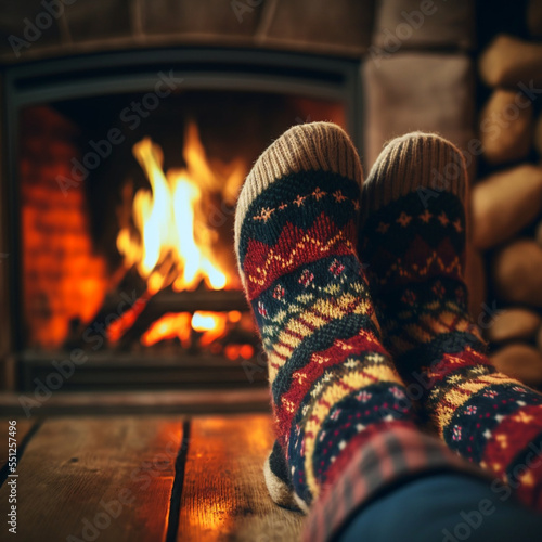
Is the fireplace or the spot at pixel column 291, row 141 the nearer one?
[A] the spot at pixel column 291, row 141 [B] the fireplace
A
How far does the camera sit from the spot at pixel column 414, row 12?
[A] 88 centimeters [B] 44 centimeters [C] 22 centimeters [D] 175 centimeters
D
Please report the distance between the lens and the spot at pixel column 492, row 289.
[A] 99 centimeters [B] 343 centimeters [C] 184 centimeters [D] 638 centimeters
C
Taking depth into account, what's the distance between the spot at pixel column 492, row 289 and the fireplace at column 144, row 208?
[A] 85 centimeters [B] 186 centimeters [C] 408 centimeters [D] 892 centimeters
A
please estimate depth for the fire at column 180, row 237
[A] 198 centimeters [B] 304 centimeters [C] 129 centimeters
A
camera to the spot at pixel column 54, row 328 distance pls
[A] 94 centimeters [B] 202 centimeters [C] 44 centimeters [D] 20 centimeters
B
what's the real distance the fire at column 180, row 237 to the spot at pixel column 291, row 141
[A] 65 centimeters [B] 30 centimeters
A
